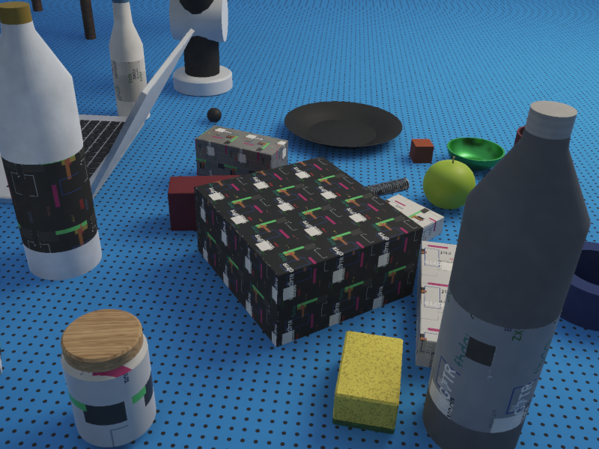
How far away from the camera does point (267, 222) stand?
68.1cm

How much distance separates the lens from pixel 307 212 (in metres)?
0.702

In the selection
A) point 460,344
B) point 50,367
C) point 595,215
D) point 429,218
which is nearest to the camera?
point 460,344

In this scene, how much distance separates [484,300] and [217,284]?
372 millimetres

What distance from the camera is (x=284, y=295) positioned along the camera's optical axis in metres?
0.616

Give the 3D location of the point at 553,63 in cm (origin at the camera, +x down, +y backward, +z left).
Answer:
(-41.8, -157.6, -65.9)

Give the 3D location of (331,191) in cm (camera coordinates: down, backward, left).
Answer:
(-4.0, -74.7, -3.9)

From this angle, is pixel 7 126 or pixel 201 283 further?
pixel 201 283

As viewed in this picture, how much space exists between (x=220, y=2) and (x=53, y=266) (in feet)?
2.297

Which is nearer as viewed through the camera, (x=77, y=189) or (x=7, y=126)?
(x=7, y=126)

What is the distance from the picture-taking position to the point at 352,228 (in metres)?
0.676

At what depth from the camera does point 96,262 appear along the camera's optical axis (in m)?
0.760

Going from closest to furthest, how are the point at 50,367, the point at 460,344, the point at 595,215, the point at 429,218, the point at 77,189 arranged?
the point at 460,344 < the point at 50,367 < the point at 77,189 < the point at 429,218 < the point at 595,215

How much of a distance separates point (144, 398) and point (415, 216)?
0.455m

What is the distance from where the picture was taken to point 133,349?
0.496 metres

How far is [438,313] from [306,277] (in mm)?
149

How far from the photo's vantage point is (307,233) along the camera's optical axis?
26.19 inches

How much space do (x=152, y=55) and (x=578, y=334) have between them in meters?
1.214

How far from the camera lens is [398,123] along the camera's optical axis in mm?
1133

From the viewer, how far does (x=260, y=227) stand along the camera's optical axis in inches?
26.43

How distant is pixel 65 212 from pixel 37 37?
19.1cm

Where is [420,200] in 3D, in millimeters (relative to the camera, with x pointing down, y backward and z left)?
(-37, -933, -186)

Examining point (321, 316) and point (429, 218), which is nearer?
point (321, 316)
